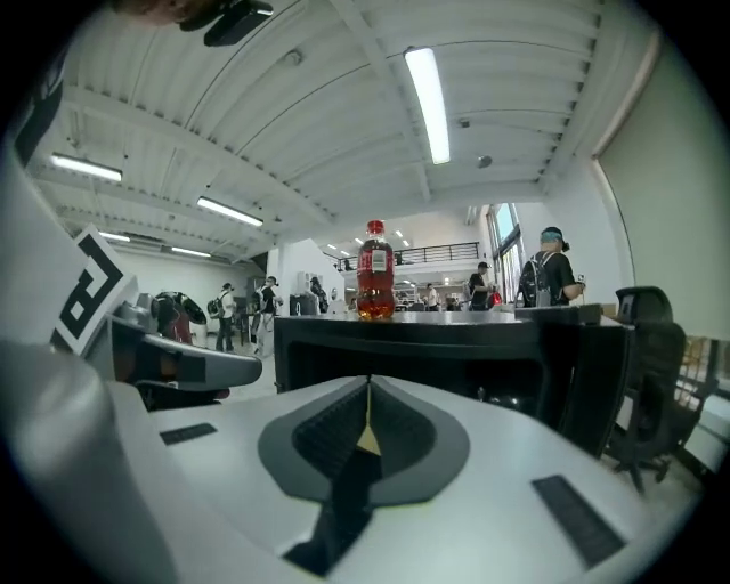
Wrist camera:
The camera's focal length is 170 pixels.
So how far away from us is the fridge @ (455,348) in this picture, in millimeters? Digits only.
139
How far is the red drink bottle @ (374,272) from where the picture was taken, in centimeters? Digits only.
25.2
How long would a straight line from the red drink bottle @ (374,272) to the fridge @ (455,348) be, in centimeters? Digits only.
15.3
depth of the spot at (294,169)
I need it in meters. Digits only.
1.851
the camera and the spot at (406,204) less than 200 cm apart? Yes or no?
no
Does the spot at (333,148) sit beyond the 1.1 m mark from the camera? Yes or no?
yes
